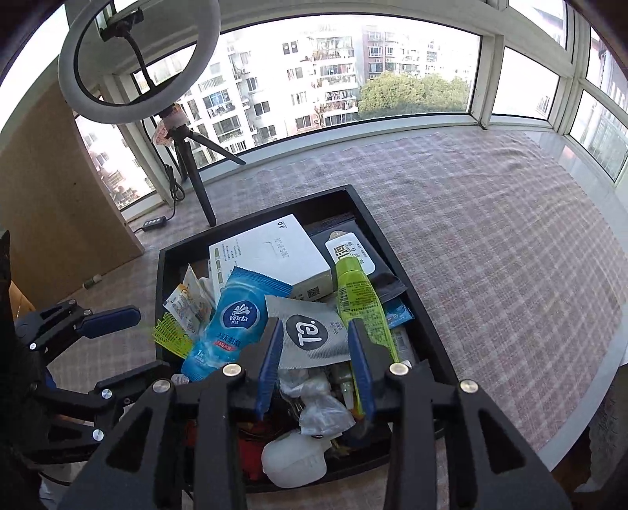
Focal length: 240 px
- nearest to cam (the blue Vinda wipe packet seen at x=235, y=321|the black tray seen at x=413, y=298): The blue Vinda wipe packet
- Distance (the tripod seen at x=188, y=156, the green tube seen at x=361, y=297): 338 millimeters
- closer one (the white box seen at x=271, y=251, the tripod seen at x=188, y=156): The white box
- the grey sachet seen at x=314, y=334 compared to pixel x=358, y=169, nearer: The grey sachet seen at x=314, y=334
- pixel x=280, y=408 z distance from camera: 185 millimeters
